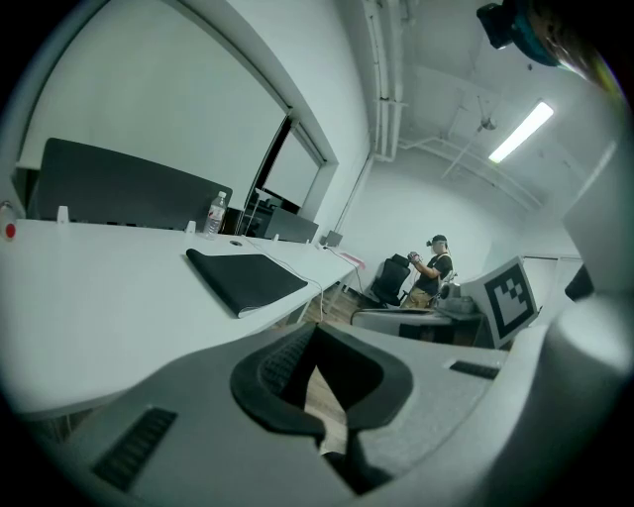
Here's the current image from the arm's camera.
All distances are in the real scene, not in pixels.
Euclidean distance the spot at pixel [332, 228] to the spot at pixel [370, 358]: 2.57 m
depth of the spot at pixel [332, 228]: 2.58 m
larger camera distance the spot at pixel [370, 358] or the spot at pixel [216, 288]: the spot at pixel [216, 288]
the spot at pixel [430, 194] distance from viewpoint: 2.52 m
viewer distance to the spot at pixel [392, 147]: 2.23 m
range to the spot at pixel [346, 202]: 2.69 m
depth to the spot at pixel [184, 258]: 0.38 m
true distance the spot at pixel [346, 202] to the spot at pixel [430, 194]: 1.79 m
